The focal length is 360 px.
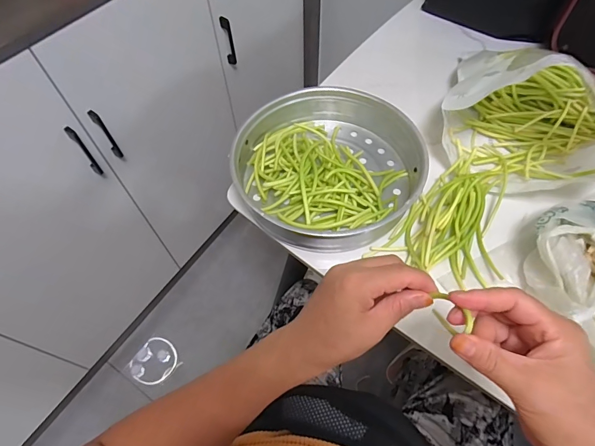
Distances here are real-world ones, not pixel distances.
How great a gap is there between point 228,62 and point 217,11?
0.417 feet

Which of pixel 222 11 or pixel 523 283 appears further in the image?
pixel 222 11

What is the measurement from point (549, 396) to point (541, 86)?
499 mm

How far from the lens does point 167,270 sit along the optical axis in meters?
1.163

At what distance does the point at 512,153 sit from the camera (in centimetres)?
54.3

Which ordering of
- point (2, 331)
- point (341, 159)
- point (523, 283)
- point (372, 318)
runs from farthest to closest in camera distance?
point (2, 331), point (341, 159), point (523, 283), point (372, 318)

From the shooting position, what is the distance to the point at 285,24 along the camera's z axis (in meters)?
1.078

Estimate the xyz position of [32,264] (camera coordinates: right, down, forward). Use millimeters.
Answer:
(-593, 92, 817)

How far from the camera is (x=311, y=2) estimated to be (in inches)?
44.03

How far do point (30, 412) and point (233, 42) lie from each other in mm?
1065

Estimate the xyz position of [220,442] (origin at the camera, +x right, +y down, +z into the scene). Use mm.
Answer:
(-65, 183, 304)

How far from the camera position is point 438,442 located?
50.7 cm

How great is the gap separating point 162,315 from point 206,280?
0.179 meters

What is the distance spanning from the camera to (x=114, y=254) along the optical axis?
976 mm

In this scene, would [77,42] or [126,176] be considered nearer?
[77,42]

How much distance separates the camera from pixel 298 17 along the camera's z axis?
43.77 inches

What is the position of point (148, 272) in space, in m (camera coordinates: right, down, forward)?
(-0.450, 0.148, 1.102)

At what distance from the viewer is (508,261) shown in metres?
0.470

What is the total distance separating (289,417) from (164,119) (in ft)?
2.342

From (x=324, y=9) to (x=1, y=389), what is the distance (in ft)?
4.438

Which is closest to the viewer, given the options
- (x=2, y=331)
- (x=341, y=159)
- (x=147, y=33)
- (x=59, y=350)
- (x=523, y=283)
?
(x=523, y=283)

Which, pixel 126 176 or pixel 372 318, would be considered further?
pixel 126 176

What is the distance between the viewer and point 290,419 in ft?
1.503
